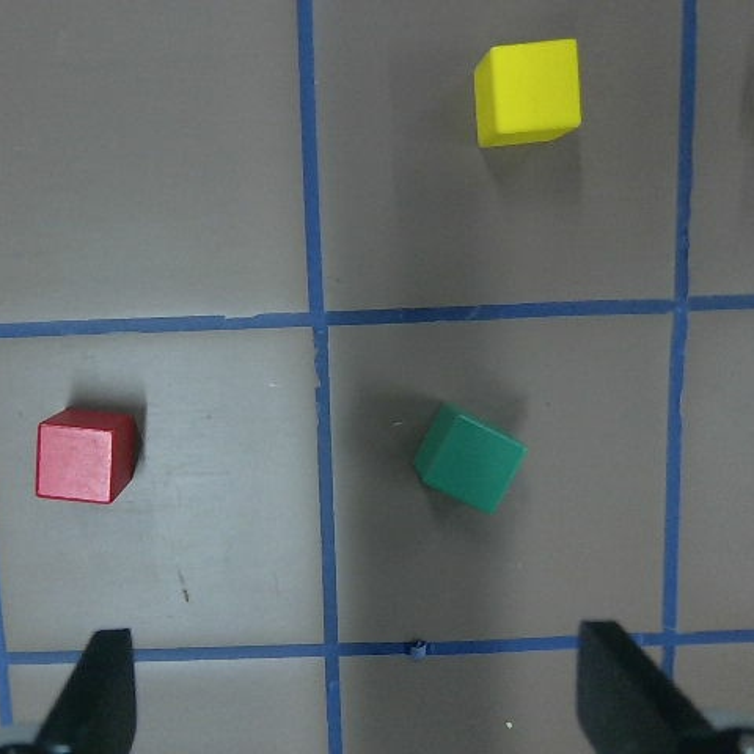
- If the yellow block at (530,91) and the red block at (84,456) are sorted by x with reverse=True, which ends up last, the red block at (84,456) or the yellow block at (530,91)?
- the red block
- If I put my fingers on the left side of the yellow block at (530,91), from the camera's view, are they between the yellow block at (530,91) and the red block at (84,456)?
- yes
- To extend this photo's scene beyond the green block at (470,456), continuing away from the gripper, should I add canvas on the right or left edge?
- right
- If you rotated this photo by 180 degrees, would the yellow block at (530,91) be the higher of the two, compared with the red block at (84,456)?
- no
